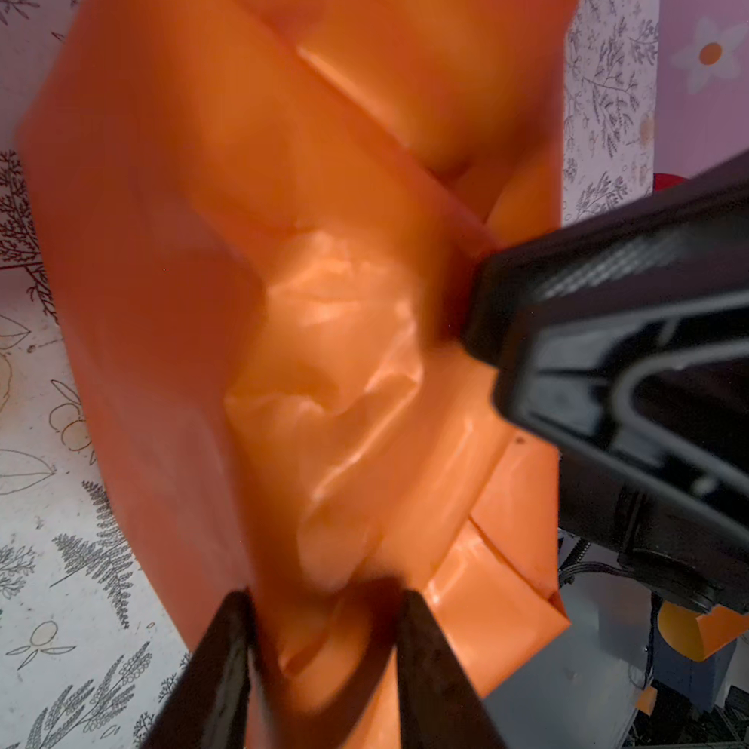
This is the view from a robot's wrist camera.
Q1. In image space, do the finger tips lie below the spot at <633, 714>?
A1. no

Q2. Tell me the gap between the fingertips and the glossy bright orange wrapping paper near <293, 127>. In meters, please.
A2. ~0.081 meters

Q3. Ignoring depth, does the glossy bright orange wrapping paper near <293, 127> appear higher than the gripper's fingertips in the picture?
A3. yes

